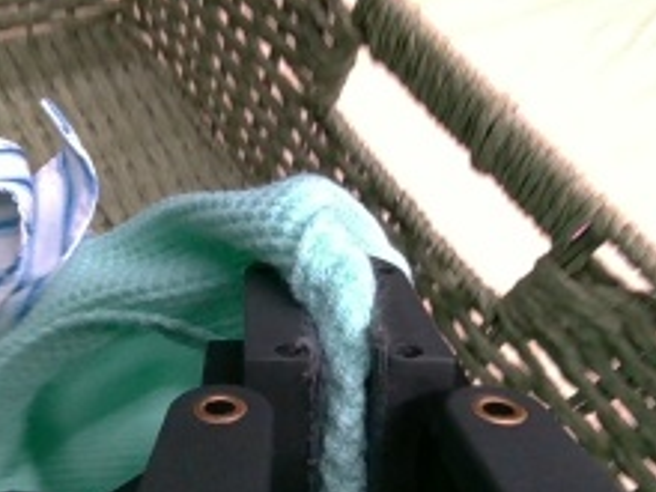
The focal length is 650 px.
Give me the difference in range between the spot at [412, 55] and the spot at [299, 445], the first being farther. 9.7 cm
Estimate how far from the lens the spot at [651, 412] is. 16.1 cm
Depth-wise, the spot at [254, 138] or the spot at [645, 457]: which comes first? the spot at [645, 457]
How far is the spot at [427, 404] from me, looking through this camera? 8.0 cm
